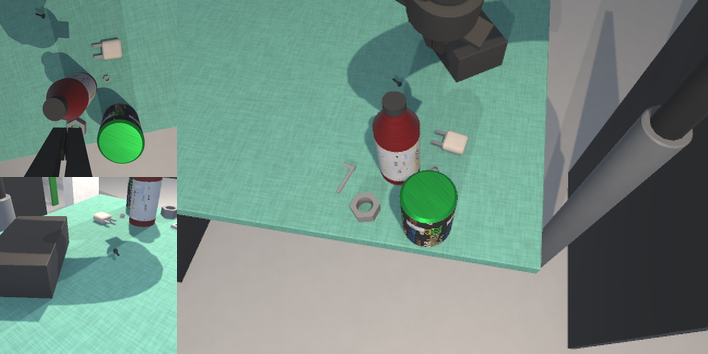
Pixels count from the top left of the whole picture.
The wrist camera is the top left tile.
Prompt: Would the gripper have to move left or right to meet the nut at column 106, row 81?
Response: The answer is right.

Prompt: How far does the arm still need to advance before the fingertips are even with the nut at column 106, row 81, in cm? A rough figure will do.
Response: 25 cm along the approach axis.

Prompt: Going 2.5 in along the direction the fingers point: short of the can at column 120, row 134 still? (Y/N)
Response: Y

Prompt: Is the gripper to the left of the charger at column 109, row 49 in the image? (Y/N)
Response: Y

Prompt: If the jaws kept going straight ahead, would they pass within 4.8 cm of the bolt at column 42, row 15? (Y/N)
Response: N

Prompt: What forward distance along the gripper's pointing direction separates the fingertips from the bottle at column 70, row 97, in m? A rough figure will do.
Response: Approx. 0.12 m.

